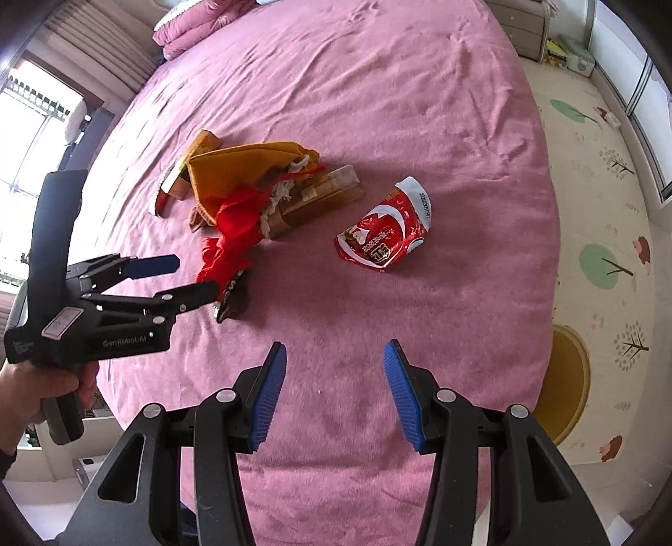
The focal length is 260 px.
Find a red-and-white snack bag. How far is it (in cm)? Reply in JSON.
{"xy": [384, 235], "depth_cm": 21.5}
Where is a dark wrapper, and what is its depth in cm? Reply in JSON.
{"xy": [223, 304], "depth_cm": 25.4}
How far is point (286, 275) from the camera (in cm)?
26.3
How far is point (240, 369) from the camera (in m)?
0.26
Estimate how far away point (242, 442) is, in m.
0.06
